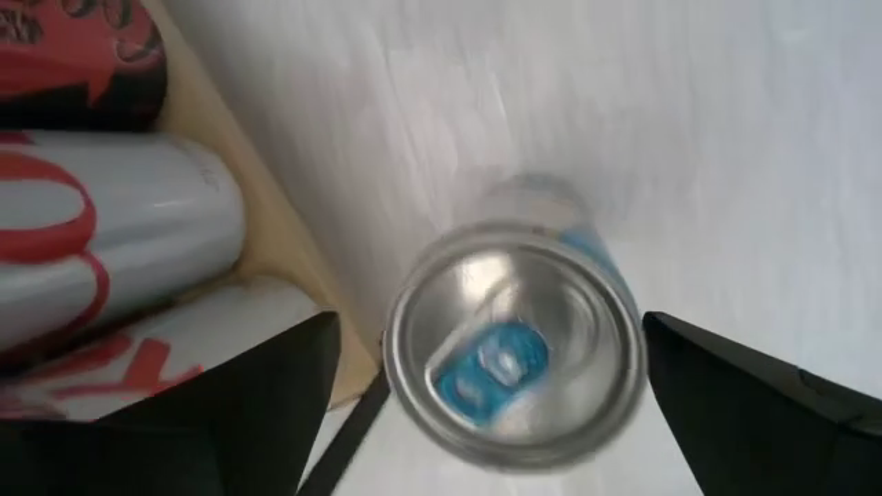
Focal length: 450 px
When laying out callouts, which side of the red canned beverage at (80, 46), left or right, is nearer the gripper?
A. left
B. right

B

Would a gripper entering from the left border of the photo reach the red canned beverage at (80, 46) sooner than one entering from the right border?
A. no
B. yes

B

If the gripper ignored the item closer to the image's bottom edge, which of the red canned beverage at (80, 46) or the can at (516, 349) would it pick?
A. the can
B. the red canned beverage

B

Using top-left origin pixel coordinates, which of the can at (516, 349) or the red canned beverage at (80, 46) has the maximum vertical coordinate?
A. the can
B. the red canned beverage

A

